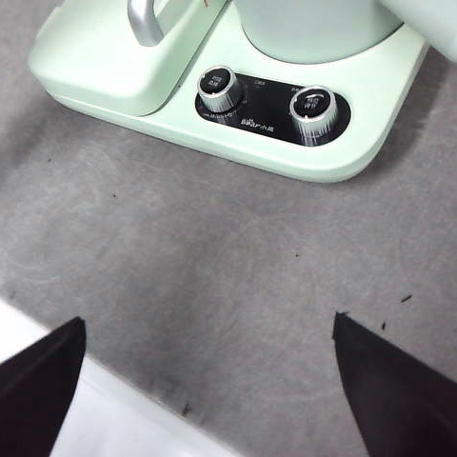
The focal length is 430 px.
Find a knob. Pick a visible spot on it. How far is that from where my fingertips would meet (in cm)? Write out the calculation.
Where the fingertips would meet: pixel (211, 330), depth ≈ 12.3 cm
Knob: pixel (220, 89), depth ≈ 35.2 cm
Ahead = object depth - fingertip depth = 35.2 - 12.3 = 22.9 cm
Right of the fingertips ≈ 0.9 cm
Down from the fingertips ≈ -14.2 cm
Straight-line distance = √(ahead² + right² + down²) = √(22.9² + 0.9² + (-14.2)²) = 27.0 cm
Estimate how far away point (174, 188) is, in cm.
41.9
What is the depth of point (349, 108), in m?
0.321
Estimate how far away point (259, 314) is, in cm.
34.2
